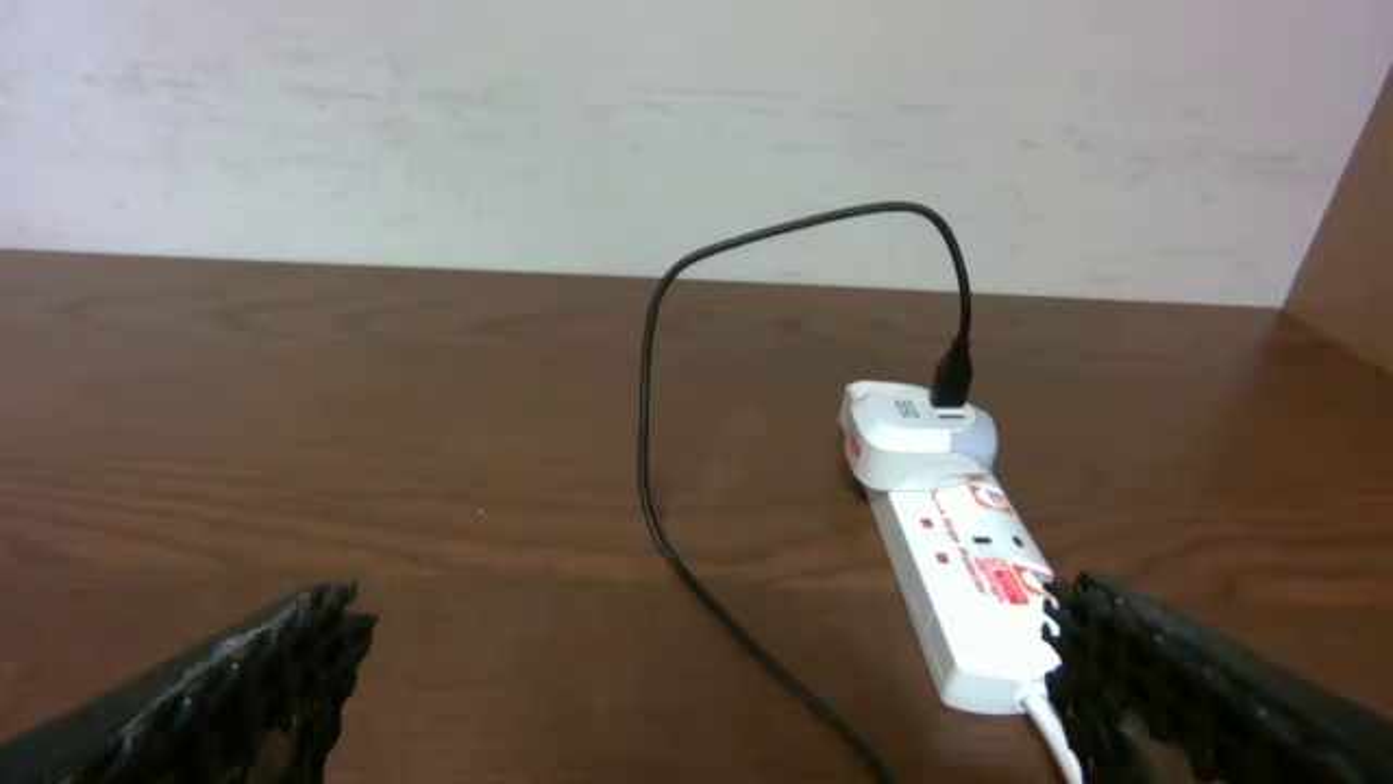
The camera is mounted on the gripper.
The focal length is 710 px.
Physically, the white adapter near <921, 447> is about 6.2 inches in length.
The estimated width of the white adapter near <921, 447> is 2.6 inches.
The camera is separated from the white adapter near <921, 447> by 13.2 inches.
distance from the white adapter near <921, 447> to the black plug near <954, 366> is roughly 1.8 inches
